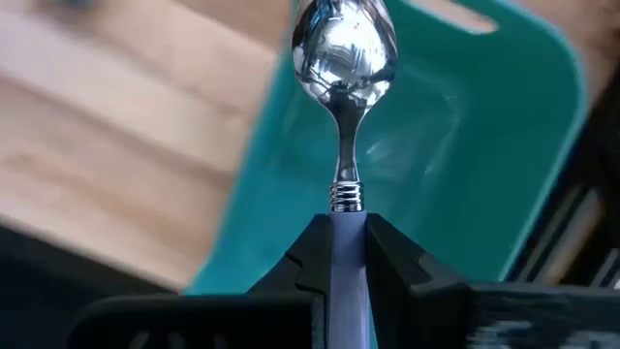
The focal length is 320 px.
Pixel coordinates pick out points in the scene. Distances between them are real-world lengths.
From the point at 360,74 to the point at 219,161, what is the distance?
150mm

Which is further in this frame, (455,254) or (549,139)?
(455,254)

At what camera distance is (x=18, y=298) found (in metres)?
0.229

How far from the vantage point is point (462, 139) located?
218 mm

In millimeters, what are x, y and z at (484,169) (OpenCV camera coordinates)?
(104, -4, 193)

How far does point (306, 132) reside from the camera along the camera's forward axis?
0.219 meters

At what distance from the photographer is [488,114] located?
204 millimetres

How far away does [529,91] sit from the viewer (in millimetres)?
180

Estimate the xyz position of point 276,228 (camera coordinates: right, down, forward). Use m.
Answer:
(-0.029, 0.039, 0.230)

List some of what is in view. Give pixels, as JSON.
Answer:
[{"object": "green bin", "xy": [504, 155]}]

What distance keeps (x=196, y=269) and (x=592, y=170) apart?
0.302 metres

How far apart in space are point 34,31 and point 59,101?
0.044 m

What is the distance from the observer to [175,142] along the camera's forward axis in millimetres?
216

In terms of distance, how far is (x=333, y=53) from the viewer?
0.096 meters

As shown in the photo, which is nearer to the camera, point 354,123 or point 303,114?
point 354,123

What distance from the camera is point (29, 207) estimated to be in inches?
8.57

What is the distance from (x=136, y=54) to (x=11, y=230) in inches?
6.04

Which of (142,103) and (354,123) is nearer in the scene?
(354,123)
